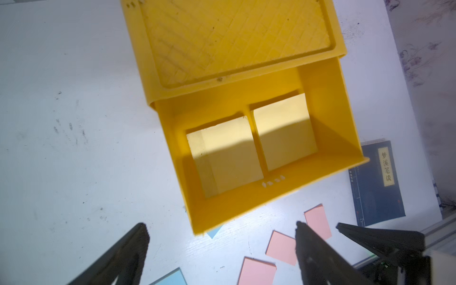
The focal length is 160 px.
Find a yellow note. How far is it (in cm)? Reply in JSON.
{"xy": [282, 119], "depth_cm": 20.9}
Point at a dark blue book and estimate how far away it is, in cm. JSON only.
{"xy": [377, 198], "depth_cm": 40.5}
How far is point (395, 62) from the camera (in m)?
0.446
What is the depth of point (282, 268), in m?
0.366
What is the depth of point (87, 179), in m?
0.309
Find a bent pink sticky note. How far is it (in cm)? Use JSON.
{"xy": [281, 250], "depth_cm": 36.6}
